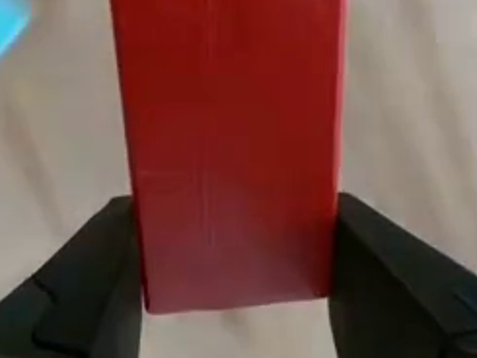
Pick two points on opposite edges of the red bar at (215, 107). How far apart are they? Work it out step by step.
Actual span ≈ 2.9 cm
Opposite edges: (125, 114), (339, 99)
Apparent span = √((339 - 125)² + (114 - 99)²) = 215 px
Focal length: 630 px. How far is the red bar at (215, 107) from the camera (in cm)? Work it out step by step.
Depth = focal length × actual span / apparent span = 630 × 2.9 / 215 = 8.5 cm
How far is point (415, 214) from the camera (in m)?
0.230
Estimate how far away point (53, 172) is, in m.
0.206
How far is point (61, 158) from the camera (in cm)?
20.6
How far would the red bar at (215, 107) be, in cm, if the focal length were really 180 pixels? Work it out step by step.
Depth = focal length × actual span / apparent span = 180 × 2.9 / 215 = 2.4 cm
